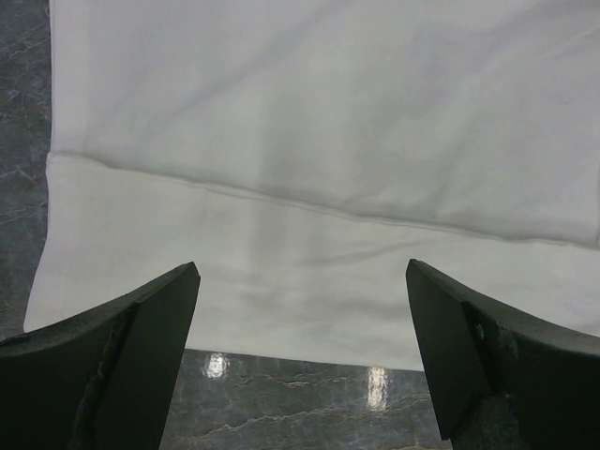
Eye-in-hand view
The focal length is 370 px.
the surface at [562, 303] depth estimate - 26.8 cm
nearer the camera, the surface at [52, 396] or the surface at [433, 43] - the surface at [52, 396]
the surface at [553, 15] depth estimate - 25.7 cm
